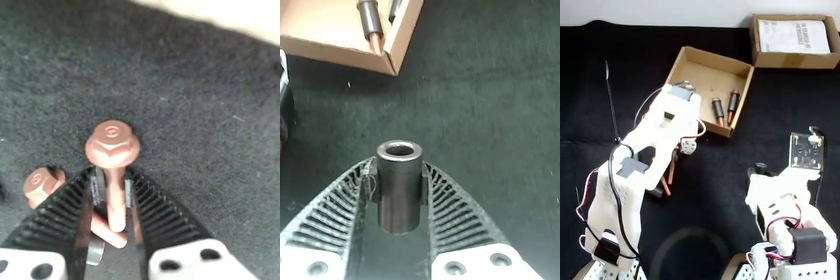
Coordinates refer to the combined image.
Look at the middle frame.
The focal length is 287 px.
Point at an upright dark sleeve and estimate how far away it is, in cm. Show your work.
Pixel: (398, 185)
Opposite edges: (399, 140), (401, 233)
Size in pixels = √((401 − 399)² + (233 − 140)²) = 93 px
Physical size ≈ 4.2 cm
Distance from the camera = focal length × physical size ÷ size in pixels = 287 × 4.2 ÷ 93 = 13.0 cm
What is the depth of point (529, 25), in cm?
26.6
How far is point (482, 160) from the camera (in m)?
0.233
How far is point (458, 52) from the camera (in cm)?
26.9
